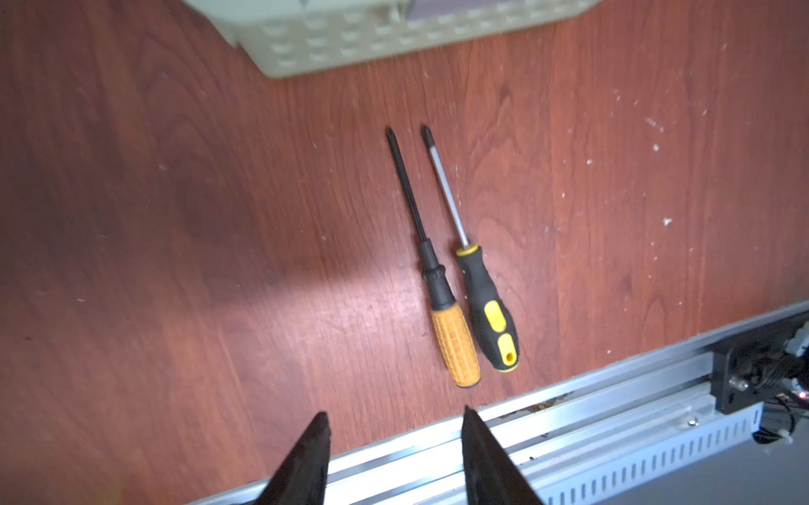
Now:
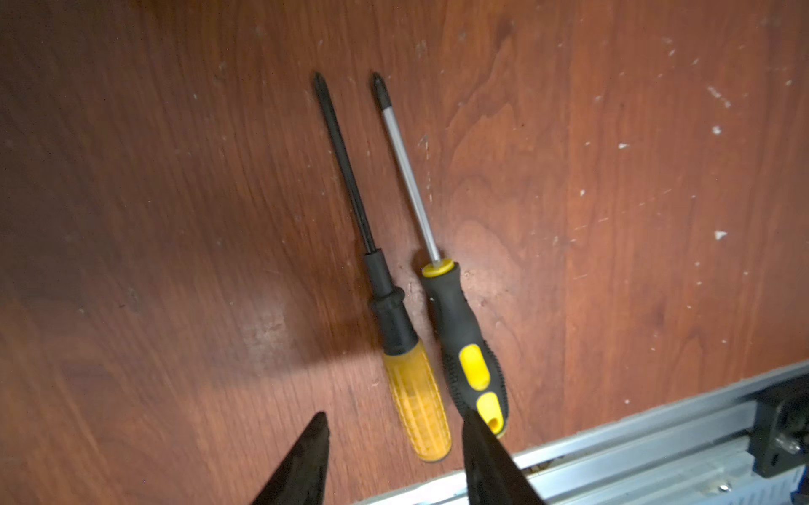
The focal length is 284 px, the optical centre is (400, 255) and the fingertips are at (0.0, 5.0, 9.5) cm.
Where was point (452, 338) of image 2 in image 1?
[479, 297]
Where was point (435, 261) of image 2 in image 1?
[465, 245]
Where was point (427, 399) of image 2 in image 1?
[463, 340]
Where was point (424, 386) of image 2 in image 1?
[461, 331]
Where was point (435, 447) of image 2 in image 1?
[470, 376]
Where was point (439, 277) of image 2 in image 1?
[468, 255]
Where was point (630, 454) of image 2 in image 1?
[614, 395]
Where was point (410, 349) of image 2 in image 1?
[450, 306]
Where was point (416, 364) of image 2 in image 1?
[455, 316]
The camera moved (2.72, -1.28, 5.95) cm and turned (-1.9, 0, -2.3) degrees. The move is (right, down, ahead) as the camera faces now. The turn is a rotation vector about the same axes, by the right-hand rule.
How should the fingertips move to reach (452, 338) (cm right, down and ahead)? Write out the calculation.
In image 1: (479, 297)
Lens distortion: small
With the camera's turn undone = (479, 297) rotated by (1.9, 0, 2.3) degrees = (477, 291)
Shift in y = 291 - 338 = -47 px
Pixels from centre = 291 - 255 = 36 px
Depth = (focal length * move down - pixels from centre * move ahead) / shift = (284 * (-1.28) - 36 * 5.95) / (-47) = (-363.52 - 214.2) / (-47) = -577.72 / (-47) = 12.3 cm
Right of the camera: about 2.3 cm
Down from the camera: about 3.4 cm
From the fingertips = (right, down, depth) - fingertips = (2.3, 3.4, 12.3) - (0.0, 5.0, 9.5) = (2.3, -1.6, 2.8) cm
If I closed now, would that point be between the fingertips? no
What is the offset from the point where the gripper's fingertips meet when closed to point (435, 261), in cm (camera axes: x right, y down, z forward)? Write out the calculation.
In image 1: (465, 245)
Lens distortion: small
With the camera's turn undone = (465, 245) rotated by (1.9, 0, 2.3) degrees = (466, 238)
Shift in x = 466 - 435 = 31 px
Pixels from centre = 466 - 400 = 66 px
Depth = (focal length * move right - pixels from centre * move ahead) / shift = (284 * 2.72 - 66 * 5.95) / 31 = (772.48 - 392.7) / 31 = 379.78 / 31 = 12.3 cm
Right of the camera = (x - centre x) * depth / focal length = (435 - 400) * 12.3 / 284 = 1.5 cm
Down from the camera = (y - centre y) * depth / focal length = (261 - 255) * 12.3 / 284 = 0.3 cm
From the fingertips = (right, down, depth) - fingertips = (1.5, 0.3, 12.3) - (0.0, 5.0, 9.5) = (1.5, -4.7, 2.8) cm
If I closed now, would that point be between the fingertips? no
